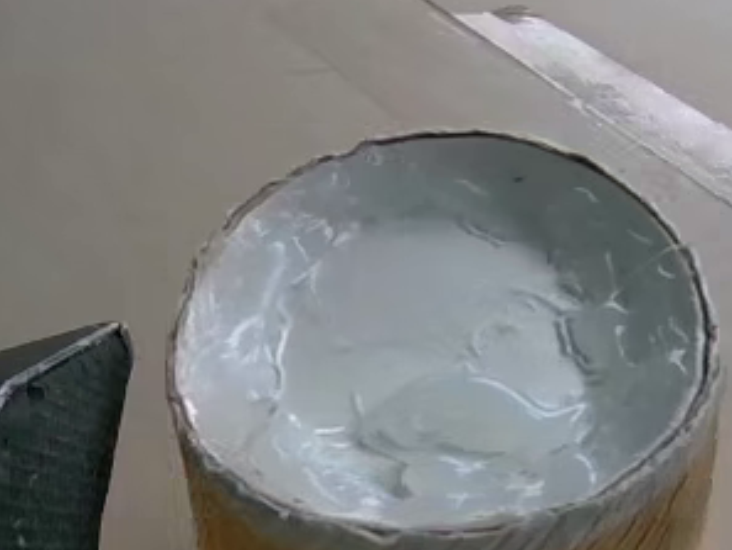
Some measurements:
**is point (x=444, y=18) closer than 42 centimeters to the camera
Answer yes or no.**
yes

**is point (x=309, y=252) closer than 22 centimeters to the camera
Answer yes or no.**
yes

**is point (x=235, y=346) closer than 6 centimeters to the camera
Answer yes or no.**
no

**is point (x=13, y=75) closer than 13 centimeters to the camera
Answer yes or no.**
no

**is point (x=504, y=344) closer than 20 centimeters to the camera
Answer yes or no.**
yes

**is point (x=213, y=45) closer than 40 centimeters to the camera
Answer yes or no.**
yes

